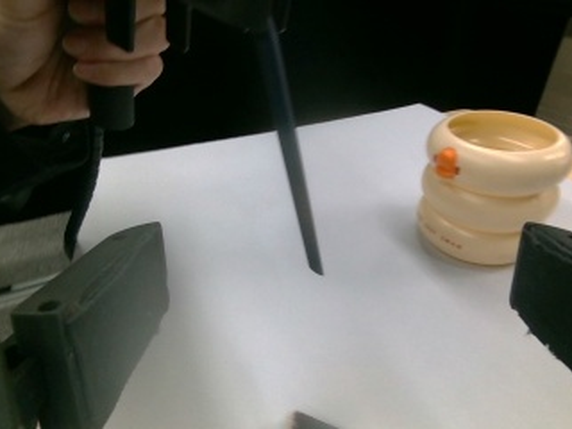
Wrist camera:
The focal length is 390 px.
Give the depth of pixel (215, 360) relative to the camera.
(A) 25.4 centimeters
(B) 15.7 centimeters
(A)
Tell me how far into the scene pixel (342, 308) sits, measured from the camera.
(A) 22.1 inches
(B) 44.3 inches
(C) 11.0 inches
(C)
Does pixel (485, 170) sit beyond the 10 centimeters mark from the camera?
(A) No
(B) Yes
(B)
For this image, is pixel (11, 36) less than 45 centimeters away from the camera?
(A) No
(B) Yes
(B)
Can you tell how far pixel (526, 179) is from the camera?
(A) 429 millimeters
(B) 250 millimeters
(B)
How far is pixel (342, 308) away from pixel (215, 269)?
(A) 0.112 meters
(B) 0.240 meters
(A)
